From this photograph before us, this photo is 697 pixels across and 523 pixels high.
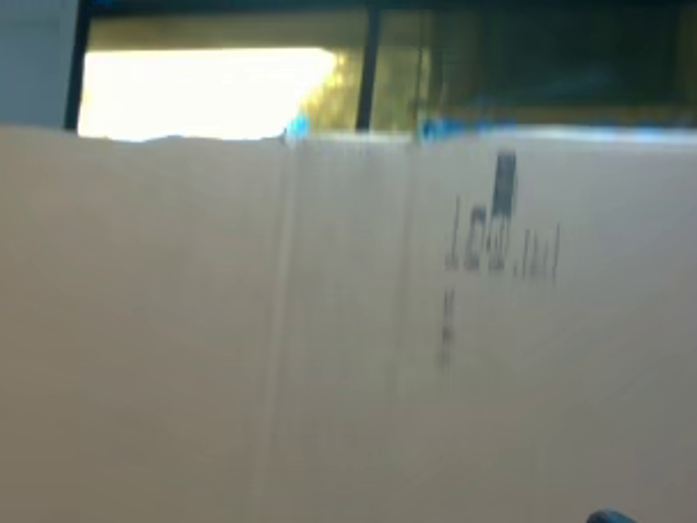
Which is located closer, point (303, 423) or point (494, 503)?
point (494, 503)

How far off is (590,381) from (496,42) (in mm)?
2346

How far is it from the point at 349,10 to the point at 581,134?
240.1cm

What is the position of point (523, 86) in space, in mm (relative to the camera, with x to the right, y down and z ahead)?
(627, -644, 2889)

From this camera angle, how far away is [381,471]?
2.705ft

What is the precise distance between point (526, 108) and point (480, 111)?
0.160 metres

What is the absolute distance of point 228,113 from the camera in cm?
311.4

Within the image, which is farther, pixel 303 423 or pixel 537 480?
pixel 303 423

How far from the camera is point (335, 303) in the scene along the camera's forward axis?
85.4 cm

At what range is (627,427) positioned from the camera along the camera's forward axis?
778 mm

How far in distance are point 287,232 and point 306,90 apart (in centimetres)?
228.5

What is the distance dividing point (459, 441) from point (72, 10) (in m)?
2.990

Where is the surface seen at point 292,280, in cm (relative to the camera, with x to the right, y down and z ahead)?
(-6.7, 2.3, 86.8)

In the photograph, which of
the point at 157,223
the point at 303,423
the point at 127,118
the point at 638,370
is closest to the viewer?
the point at 638,370

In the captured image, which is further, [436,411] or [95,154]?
[95,154]

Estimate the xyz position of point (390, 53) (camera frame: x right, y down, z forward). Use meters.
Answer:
(0.155, -0.813, 2.997)

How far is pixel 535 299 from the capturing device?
2.649ft

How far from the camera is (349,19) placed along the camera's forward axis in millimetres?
3037

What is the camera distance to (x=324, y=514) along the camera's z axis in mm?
834

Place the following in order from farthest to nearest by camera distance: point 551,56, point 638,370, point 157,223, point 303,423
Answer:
1. point 551,56
2. point 157,223
3. point 303,423
4. point 638,370

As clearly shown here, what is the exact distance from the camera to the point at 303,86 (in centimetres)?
305.9

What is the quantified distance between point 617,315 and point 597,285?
35 millimetres

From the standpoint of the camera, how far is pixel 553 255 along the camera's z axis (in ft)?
2.649
